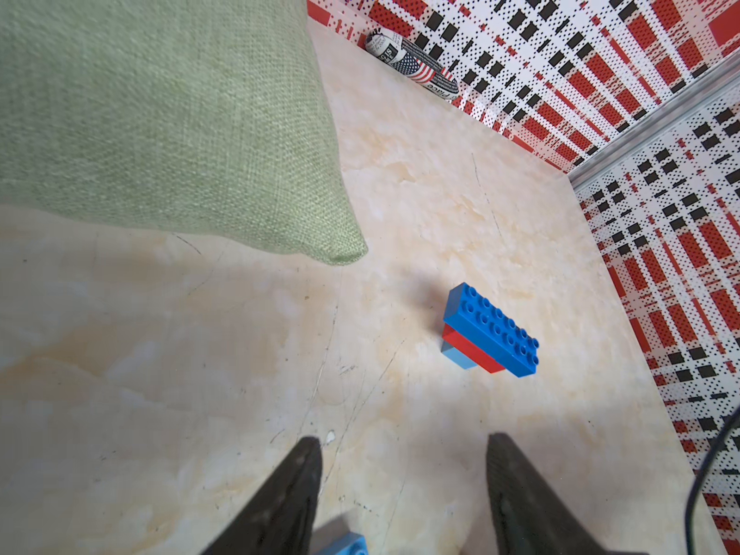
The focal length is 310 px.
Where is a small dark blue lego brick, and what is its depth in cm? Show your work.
Location: (473, 317)
Edge pixels: (449, 297), (537, 364)
Apparent span = √((537 − 449)² + (364 − 297)²) = 111 px
Actual span ≈ 9.6 cm
Distance from the camera = focal length × actual span / apparent span = 310 × 9.6 / 111 = 26.8 cm
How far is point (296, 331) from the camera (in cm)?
22.8
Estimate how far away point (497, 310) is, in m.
0.277
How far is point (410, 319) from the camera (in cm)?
29.3
